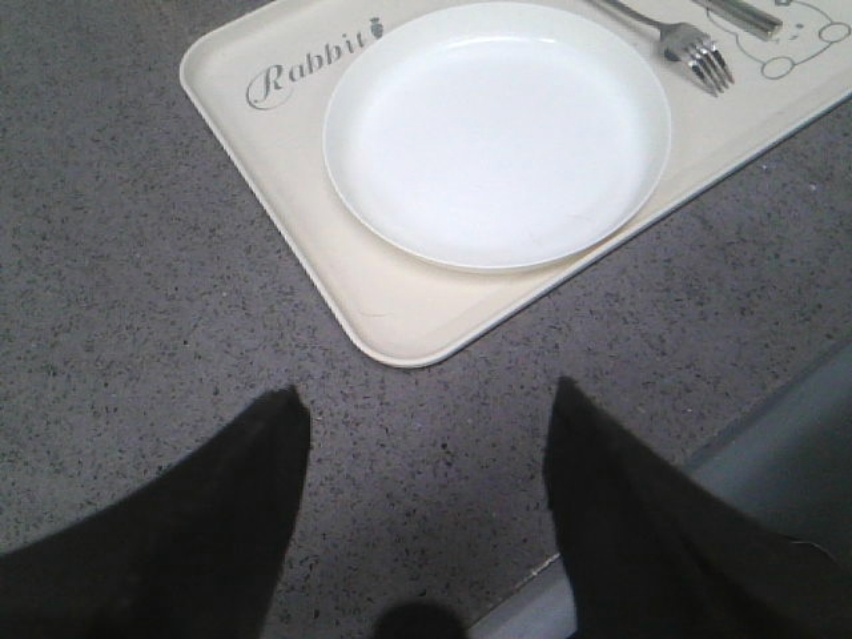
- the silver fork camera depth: 14.7 inches
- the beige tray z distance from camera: 15.9 inches
